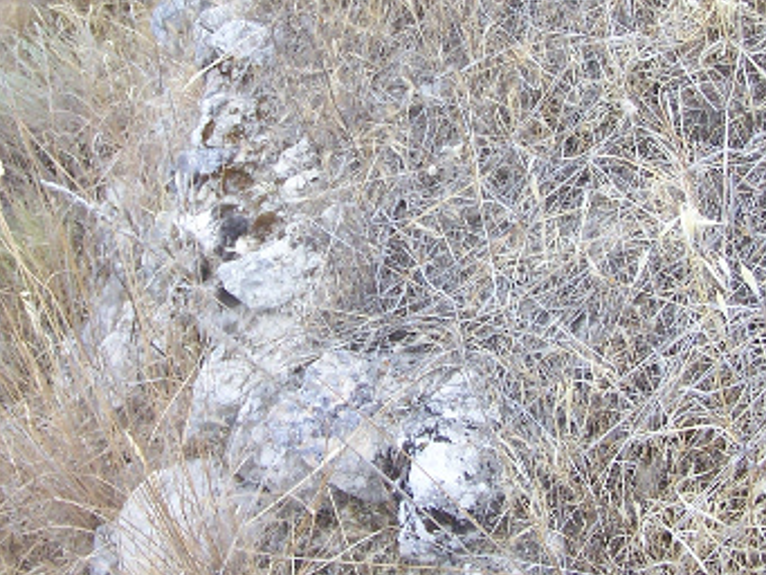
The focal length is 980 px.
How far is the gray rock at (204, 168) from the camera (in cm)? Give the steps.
Edge pixels: (172, 175), (236, 152)
True size ≈ 16.6 cm
Size in pixels = √((236 - 172)² + (175 - 152)²) = 68 px
Depth = focal length × true size / size in pixels = 980 × 16.6 / 68 = 239.2 cm
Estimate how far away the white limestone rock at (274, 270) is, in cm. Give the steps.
Edge pixels: (228, 295), (319, 256)
True size ≈ 21.9 cm
Size in pixels = √((319 - 228)² + (295 - 256)²) = 99 px
Depth = focal length × true size / size in pixels = 980 × 21.9 / 99 = 216.8 cm
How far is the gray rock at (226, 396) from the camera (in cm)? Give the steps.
Edge pixels: (241, 352), (189, 443)
True size ≈ 22.1 cm
Size in pixels = √((241 - 189)² + (443 - 352)²) = 105 px
Depth = focal length × true size / size in pixels = 980 × 22.1 / 105 = 206.3 cm
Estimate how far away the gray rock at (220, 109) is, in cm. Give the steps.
Edge pixels: (217, 71), (217, 146)
True size ≈ 18.6 cm
Size in pixels = 146 - 71 = 75 px
Depth = focal length × true size / size in pixels = 980 × 18.6 / 75 = 243.0 cm
